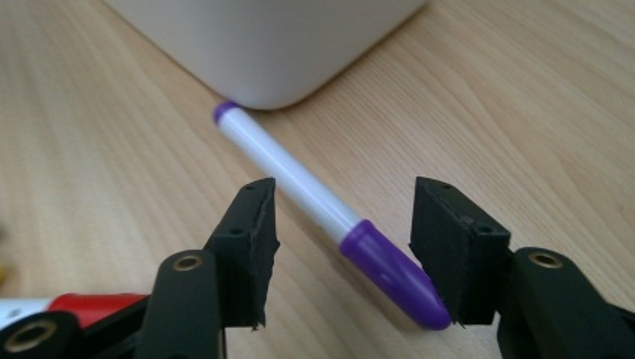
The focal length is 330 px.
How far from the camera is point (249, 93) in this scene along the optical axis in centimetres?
14.9

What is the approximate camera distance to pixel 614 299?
0.420 ft

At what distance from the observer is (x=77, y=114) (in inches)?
6.70

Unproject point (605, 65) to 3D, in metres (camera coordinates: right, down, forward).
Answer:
(0.168, -0.067, 0.188)

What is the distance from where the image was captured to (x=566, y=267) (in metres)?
0.064

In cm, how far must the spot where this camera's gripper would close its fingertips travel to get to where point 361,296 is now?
4.2

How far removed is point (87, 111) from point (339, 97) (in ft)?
0.440

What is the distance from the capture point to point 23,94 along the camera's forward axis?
0.578 feet

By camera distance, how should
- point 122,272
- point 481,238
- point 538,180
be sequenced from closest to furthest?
1. point 481,238
2. point 122,272
3. point 538,180

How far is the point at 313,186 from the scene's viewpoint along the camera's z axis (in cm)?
13.7

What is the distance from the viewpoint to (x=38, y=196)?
14.8cm

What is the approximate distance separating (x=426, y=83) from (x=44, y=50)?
0.225 meters

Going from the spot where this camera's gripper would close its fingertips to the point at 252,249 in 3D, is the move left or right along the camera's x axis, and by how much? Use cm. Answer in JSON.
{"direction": "left", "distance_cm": 2.3}

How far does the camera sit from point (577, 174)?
0.505 ft

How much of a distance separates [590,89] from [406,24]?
10.9 centimetres

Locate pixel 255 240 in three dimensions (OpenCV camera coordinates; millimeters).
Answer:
(-13, 13, 72)

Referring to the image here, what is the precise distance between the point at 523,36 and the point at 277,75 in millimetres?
162

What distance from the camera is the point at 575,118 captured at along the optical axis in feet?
0.556

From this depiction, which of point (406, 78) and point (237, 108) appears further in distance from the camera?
point (406, 78)

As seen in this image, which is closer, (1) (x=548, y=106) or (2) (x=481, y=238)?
(2) (x=481, y=238)

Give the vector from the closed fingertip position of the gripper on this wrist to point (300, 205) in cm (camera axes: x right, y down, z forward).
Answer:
(-1.6, 0.2, 2.6)

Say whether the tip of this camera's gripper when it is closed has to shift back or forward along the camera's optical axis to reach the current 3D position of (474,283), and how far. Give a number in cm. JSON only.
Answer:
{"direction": "back", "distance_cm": 4.1}

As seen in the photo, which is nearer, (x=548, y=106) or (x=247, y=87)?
(x=247, y=87)

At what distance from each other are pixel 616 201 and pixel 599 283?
0.043 metres

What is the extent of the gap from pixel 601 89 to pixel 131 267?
10.03 inches

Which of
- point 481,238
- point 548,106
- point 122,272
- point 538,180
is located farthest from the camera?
point 548,106

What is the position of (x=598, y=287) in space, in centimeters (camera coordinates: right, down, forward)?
(11.4, 4.3, 13.0)
